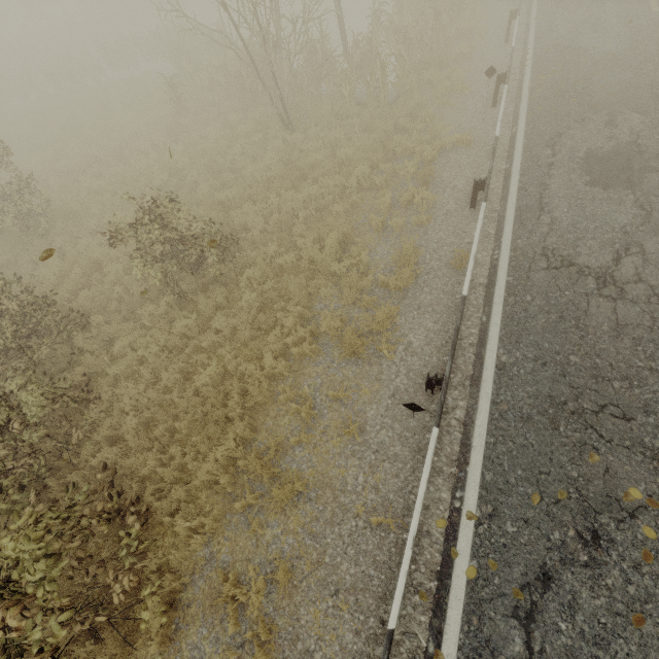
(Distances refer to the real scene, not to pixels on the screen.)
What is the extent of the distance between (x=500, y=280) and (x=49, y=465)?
9788 mm

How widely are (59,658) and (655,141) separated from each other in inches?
594

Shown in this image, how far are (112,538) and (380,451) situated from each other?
195 inches

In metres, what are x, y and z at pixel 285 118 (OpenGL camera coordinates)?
(-1.66, 7.98, -12.48)

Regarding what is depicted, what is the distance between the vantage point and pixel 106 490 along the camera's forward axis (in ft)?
17.1

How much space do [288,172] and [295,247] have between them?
3.09m

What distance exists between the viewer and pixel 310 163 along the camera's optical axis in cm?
1040

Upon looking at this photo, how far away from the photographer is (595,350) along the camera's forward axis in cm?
537

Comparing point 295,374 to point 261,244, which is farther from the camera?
point 261,244

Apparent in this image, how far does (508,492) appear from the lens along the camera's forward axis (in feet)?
15.1

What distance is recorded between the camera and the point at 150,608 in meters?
4.57

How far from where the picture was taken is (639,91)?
29.1ft

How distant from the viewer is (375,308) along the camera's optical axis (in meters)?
7.03

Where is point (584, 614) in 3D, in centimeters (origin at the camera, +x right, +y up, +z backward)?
(292, -326, -377)

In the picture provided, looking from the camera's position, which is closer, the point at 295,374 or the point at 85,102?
the point at 295,374

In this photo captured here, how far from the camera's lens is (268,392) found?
640 cm

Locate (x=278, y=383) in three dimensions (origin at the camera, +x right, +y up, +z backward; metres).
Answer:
(-1.03, -1.09, -6.67)

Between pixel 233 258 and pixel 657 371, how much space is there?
836 centimetres

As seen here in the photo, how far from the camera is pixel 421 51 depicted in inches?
516

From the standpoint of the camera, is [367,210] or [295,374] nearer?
[295,374]

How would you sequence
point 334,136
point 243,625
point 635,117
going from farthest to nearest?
point 334,136 → point 635,117 → point 243,625

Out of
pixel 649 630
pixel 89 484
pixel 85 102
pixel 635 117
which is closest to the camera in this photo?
pixel 649 630
